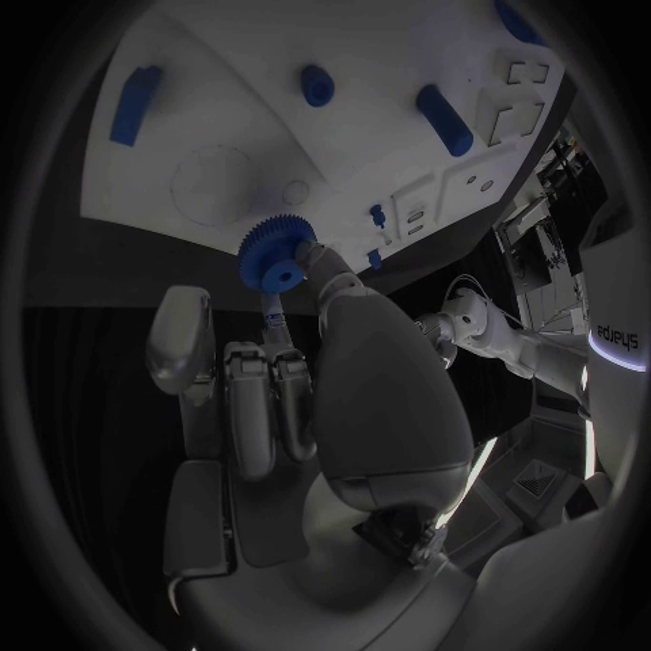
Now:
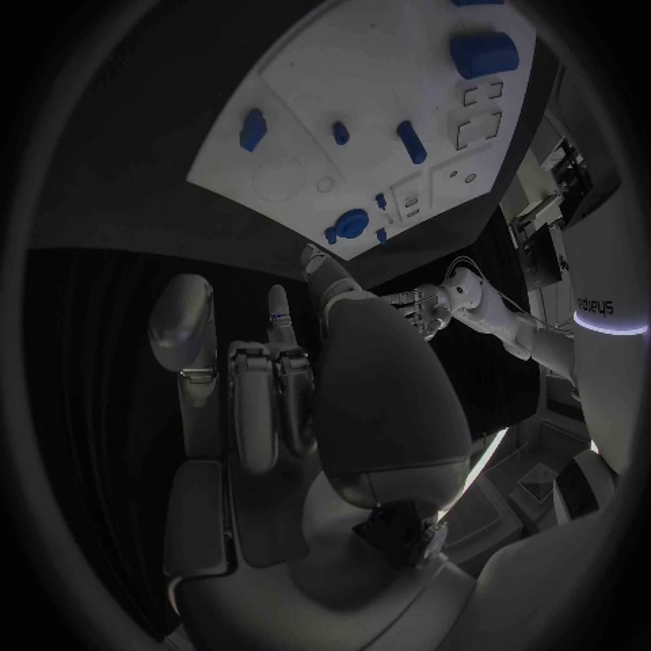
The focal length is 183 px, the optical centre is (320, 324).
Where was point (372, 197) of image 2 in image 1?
[365, 210]
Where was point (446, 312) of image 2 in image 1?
[451, 346]
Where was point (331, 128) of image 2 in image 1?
[298, 76]
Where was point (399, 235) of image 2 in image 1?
[393, 255]
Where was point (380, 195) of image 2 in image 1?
[376, 208]
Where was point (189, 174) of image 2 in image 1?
[82, 205]
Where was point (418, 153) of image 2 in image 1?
[460, 139]
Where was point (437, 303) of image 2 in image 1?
[440, 335]
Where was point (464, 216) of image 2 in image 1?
[466, 229]
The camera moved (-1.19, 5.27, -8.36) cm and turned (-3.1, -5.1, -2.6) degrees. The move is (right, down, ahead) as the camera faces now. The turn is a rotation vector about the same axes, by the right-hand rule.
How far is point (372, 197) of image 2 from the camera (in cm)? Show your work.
Match in image 1: (365, 210)
Lens distortion: too large to triangulate
Depth: about 25.6 cm
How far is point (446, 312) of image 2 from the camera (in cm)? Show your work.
Match in image 1: (451, 346)
Lens distortion: too large to triangulate
Depth: about 34.4 cm
